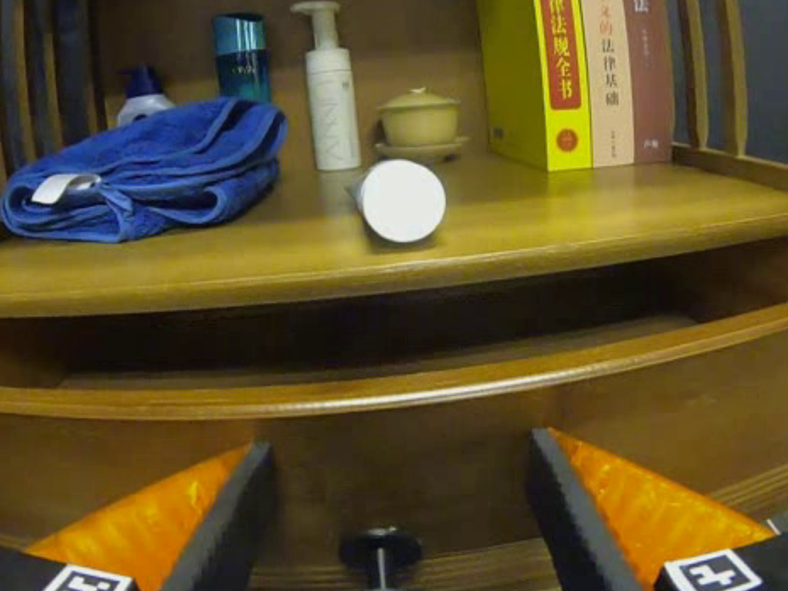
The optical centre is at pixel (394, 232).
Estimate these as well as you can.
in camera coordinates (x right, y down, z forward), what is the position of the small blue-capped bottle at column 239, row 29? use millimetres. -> (-143, -216, 471)
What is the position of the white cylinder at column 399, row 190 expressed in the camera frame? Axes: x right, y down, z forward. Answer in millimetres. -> (2, -21, 243)
